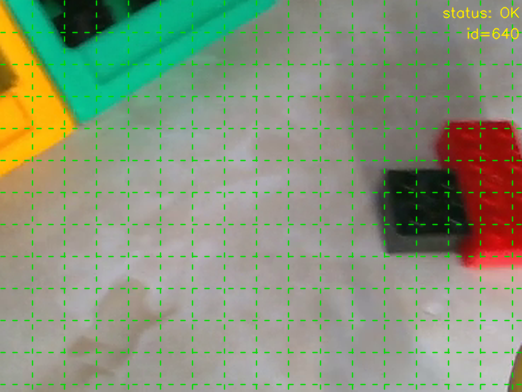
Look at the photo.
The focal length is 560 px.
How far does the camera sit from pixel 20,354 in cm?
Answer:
21.8 cm
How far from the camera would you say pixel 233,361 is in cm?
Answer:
22.1 cm
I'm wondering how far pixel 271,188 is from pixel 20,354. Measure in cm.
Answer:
12.7 cm
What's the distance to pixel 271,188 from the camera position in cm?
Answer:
25.8 cm
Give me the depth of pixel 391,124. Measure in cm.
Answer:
27.8 cm
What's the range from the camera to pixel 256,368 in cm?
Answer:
22.0 cm
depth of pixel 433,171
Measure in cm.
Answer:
24.2 cm
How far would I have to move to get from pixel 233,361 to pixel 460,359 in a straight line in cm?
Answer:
8.8 cm
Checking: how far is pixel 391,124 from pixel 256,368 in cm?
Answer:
13.5 cm
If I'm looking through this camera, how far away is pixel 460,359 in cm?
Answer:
22.5 cm
